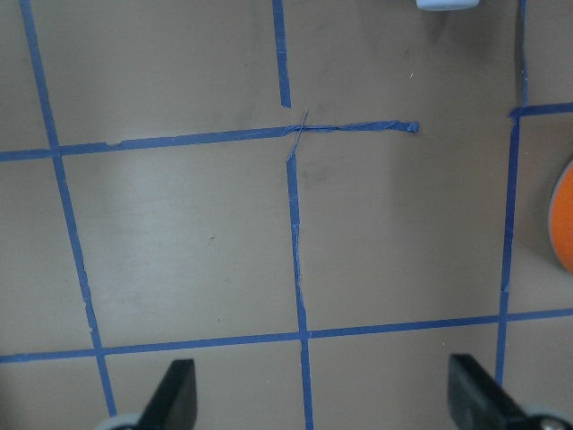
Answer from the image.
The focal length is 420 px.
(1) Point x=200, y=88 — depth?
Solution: 0.418 m
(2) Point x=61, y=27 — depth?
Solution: 0.401 m
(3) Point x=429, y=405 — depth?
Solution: 0.519 m
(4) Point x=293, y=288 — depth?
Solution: 0.475 m
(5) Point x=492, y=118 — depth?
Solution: 0.431 m
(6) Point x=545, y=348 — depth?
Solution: 0.501 m
